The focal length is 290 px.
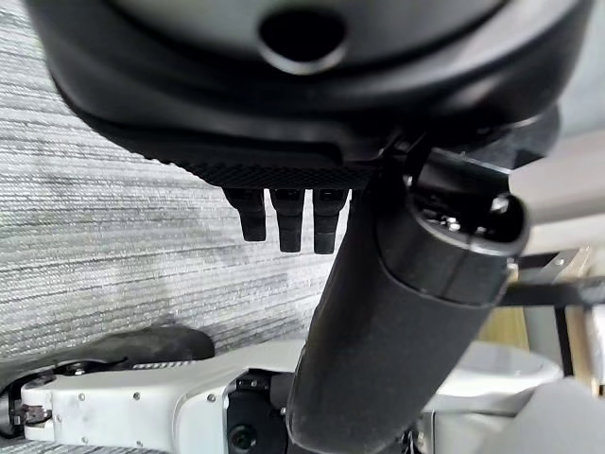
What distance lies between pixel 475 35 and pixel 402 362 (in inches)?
2.60

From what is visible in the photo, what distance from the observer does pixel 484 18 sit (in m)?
0.040

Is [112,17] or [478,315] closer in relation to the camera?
[112,17]

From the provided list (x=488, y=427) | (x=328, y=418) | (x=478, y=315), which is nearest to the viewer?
(x=478, y=315)

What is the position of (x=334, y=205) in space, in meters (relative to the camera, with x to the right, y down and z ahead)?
(0.008, -0.015, 0.134)

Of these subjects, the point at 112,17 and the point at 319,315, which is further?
the point at 319,315

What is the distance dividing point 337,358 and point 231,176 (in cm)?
5.7

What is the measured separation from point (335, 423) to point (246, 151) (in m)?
0.080

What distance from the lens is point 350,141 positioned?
0.058 metres

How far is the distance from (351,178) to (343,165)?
1.5cm

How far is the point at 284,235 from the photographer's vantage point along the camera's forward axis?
0.169 m

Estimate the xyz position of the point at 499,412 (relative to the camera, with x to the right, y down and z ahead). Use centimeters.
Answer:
(9.0, 8.6, 14.1)

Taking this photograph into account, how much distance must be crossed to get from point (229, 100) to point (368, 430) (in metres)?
0.093

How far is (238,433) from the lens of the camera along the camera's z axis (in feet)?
0.551

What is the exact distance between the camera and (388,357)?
2.73 inches

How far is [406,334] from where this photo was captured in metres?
0.065

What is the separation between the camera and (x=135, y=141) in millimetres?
57

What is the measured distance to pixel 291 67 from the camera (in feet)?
0.154

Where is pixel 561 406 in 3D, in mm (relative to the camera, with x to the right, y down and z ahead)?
(108, 74, 125)

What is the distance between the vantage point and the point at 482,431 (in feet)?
0.457

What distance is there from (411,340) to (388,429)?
3.6cm

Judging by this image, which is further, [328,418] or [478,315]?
[328,418]

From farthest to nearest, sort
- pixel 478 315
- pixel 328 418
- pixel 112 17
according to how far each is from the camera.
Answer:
pixel 328 418 > pixel 478 315 > pixel 112 17
